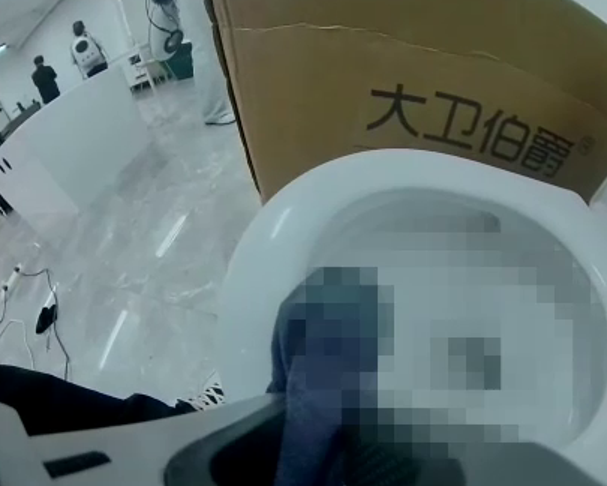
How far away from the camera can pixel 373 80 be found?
28.7cm

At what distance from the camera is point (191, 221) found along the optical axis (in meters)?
0.801

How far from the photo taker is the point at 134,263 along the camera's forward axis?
704 millimetres

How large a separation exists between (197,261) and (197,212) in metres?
0.242

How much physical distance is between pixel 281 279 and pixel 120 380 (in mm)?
648

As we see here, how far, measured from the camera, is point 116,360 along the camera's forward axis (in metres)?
0.483

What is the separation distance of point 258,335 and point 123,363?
63.3 cm

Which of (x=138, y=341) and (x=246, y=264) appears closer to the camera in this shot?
(x=246, y=264)

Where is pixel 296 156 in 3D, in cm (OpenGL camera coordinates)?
(-1.5, 15.9, -41.6)

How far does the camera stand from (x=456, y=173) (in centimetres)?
22.2

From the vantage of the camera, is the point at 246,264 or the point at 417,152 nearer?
the point at 246,264

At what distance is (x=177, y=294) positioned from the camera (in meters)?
0.604

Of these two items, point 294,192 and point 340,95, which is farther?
point 340,95

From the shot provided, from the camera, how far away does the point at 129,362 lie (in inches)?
18.90

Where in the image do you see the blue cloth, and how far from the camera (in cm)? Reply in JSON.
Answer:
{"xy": [316, 393], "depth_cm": 8.5}

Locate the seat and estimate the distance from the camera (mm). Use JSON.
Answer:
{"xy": [246, 282], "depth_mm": 157}

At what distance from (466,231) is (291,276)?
0.253 metres

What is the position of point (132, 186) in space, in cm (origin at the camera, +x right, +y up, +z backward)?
(-88.0, 31.8, -104.6)

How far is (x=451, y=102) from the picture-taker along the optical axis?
0.269 m
